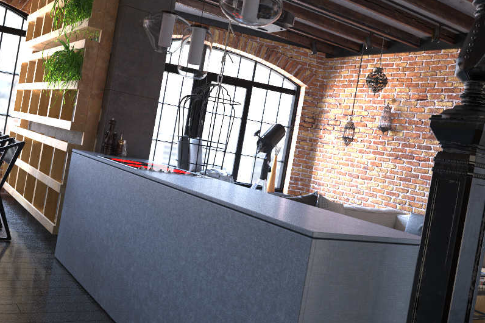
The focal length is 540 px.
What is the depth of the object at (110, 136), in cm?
412.4
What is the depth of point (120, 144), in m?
4.158
